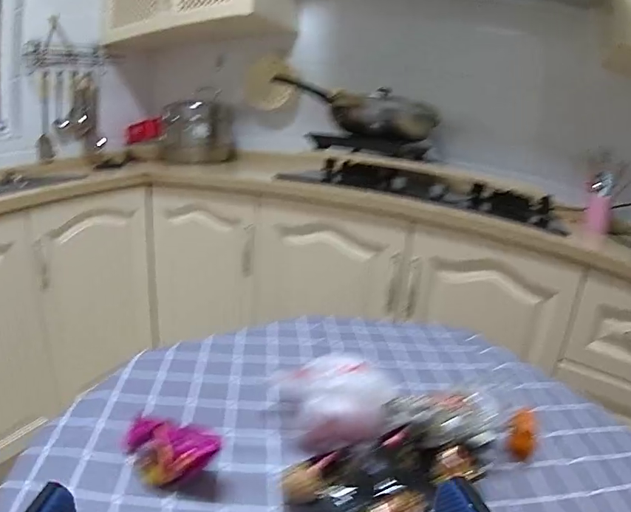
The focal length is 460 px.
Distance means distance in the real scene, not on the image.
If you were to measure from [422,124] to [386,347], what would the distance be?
37.22 inches

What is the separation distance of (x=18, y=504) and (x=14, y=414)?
1011 millimetres

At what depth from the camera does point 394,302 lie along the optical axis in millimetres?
1070

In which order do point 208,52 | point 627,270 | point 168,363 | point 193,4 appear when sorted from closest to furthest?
point 168,363, point 627,270, point 193,4, point 208,52

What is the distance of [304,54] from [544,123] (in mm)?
881

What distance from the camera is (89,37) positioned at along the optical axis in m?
1.593

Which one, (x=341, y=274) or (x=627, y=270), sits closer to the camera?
(x=627, y=270)

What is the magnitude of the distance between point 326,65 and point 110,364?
4.238 ft

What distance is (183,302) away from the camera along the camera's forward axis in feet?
4.466

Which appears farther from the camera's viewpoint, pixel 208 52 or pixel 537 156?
pixel 208 52

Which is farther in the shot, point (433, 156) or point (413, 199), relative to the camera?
point (433, 156)

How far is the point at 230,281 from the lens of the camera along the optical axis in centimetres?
127.0

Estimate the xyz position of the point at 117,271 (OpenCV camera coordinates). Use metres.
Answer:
(-0.588, 0.029, 1.278)

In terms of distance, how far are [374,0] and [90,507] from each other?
1.686 metres

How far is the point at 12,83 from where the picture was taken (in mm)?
1363

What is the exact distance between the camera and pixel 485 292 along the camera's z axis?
96.6 cm

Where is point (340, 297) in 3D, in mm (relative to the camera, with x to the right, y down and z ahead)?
(64, 103, 1133)

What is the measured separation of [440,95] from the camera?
1.443 meters

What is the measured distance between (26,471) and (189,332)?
1.164 metres

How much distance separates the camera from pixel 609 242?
1017 mm

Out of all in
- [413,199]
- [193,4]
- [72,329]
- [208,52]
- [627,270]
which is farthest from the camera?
[208,52]

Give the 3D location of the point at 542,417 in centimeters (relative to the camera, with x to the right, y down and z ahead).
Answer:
(21.8, 13.7, 36.9)

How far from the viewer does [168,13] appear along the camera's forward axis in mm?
1475
